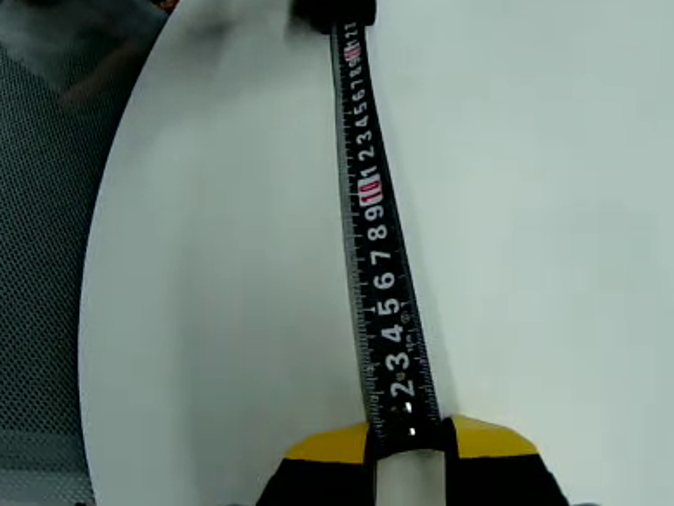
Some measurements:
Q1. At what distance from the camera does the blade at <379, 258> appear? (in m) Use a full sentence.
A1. The range from the camera to the blade at <379, 258> is 0.141 meters.

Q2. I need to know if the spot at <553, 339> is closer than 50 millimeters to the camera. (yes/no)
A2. No

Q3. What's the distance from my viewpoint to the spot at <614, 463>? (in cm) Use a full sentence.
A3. Relative to the camera, the spot at <614, 463> sits at a depth of 9.5 centimeters.

